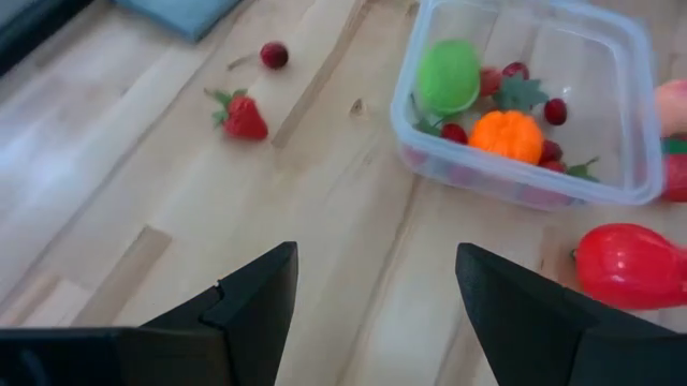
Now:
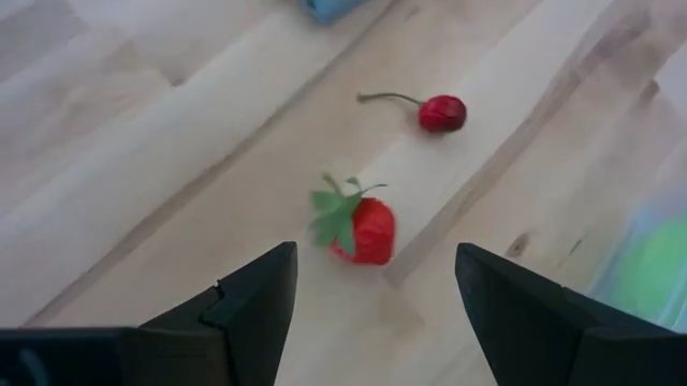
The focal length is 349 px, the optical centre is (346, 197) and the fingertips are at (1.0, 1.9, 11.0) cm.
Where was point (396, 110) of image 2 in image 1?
[252, 67]
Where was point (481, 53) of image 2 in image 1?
[295, 24]
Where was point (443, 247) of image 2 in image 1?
[306, 122]
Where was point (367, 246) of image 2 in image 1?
[238, 119]
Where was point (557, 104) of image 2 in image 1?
[354, 31]
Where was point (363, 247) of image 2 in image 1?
[237, 120]
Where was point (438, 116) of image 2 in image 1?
[270, 54]
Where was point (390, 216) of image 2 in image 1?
[251, 101]
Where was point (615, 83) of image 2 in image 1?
[389, 10]
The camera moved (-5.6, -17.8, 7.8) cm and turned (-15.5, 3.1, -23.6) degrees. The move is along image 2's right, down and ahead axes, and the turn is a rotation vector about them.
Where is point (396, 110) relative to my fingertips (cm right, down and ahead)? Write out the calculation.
Same point in image 1: (252, 67)
Lens distortion: small
Corrected for the turn = (252, 67) rotated by (15.5, -3.1, 23.6) degrees = (307, -95)
Shift in y = -95 - 110 = -205 px
Pixels from centre = -95 - 197 = -292 px
Depth = (focal length * move down - pixels from centre * move ahead) / shift = (349 * (-17.8) - (-292) * 7.8) / (-205) = (-6212.2 - (-2277.6)) / (-205) = -3934.6 / (-205) = 19.2 cm
Right of the camera = (x - centre x) * depth / focal length = (396 - 346) * 19.2 / 349 = 2.8 cm
Down from the camera = (y - centre y) * depth / focal length = (110 - 197) * 19.2 / 349 = -4.8 cm
Offset = (right, down, depth) - fingertips = (2.8, -4.8, 19.2) - (1.0, 1.9, 11.0) = (1.8, -6.7, 8.2) cm
Is that point where the fingertips would close? no
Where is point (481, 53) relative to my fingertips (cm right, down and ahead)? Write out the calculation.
Same point in image 1: (295, 24)
Lens distortion: small
Corrected for the turn = (295, 24) rotated by (15.5, -3.1, 23.6) degrees = (375, -127)
Shift in y = -127 - 53 = -180 px
Pixels from centre = -127 - 197 = -324 px
Depth = (focal length * move down - pixels from centre * move ahead) / shift = (349 * (-17.8) - (-324) * 7.8) / (-180) = (-6212.2 - (-2527.2)) / (-180) = -3685 / (-180) = 20.5 cm
Right of the camera: about 8.0 cm
Down from the camera: about -8.6 cm
Offset = (right, down, depth) - fingertips = (8.0, -8.6, 20.5) - (1.0, 1.9, 11.0) = (7.0, -10.5, 9.5) cm
Is that point where the fingertips would close? no
